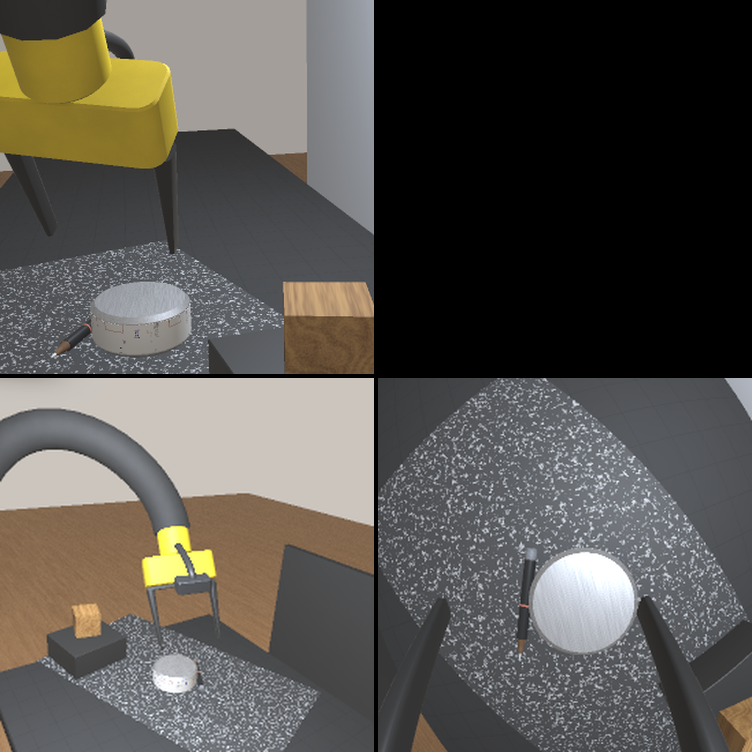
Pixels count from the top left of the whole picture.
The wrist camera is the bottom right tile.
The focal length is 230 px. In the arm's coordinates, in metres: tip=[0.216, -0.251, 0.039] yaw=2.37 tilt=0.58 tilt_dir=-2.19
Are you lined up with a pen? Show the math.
Pen: at (524, 604)
Going straight down, the gripper lands at: (550, 593)
Error right in the picture: about -0.024 m
Error up in the picture: about -0.014 m
Picture right, in the arm's axes = (cos(yaw), sin(yaw)) = (cos(2.37), sin(2.37)) = (-0.717, 0.697)
Picture up, in the arm's axes = (-sin(yaw), cos(yaw)) = (-0.697, -0.717)
Move = error right * picture right + error up * picture up = -0.024 * (-0.717, 0.697) + (-0.014) * (-0.697, -0.717) = (0.027, -0.007) m
Target = tip + move = (0.216, -0.251) + (0.027, -0.007) = (0.243, -0.258) m
Length of the move = sqrt(0.027^2 + (-0.007)^2) = 0.028 m
Lined up (within 0.02 m)? 0.028 >= 0.02, so no
